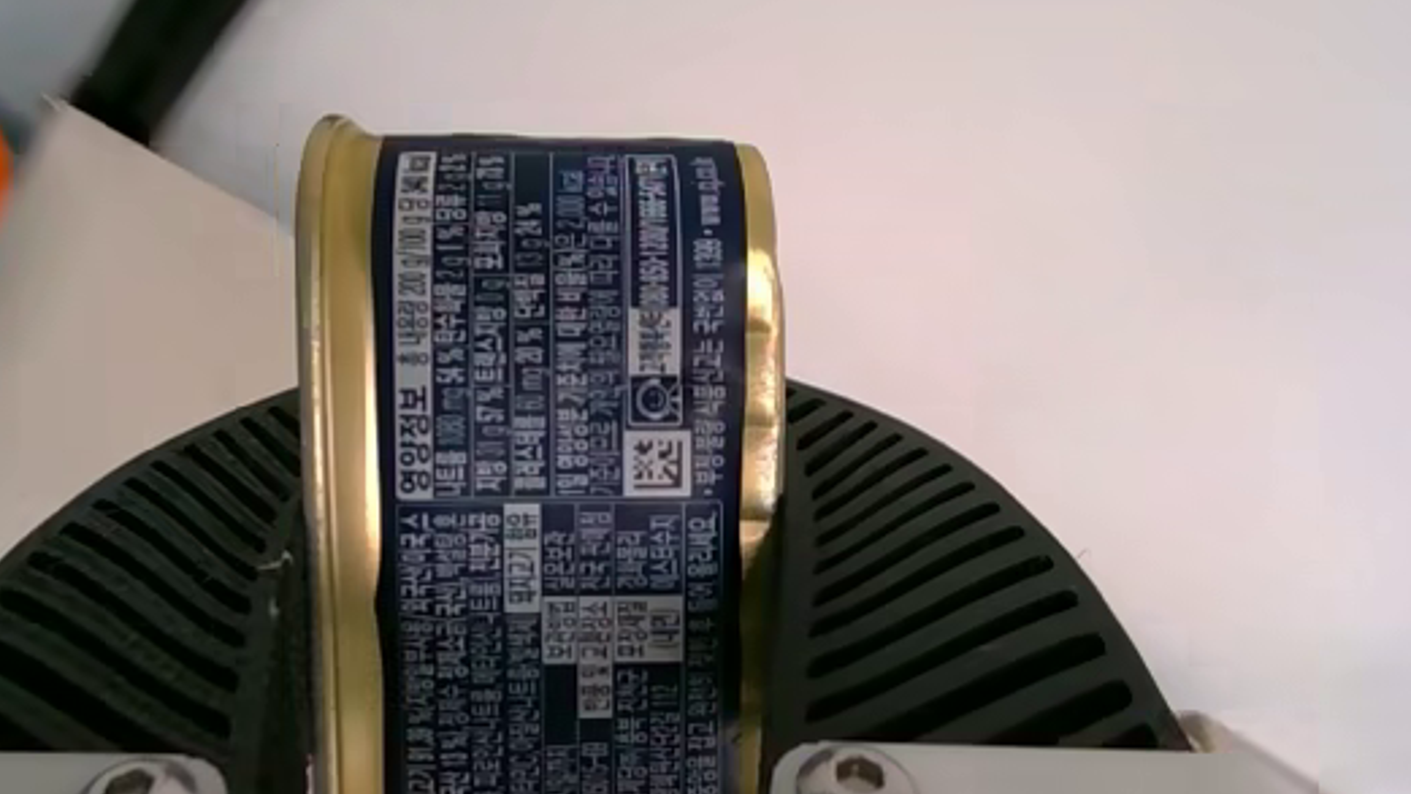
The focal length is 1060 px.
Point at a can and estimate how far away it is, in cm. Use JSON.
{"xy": [559, 353], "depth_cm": 10.2}
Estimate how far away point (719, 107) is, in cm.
50.4
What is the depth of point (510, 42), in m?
0.479
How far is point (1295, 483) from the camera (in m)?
0.701
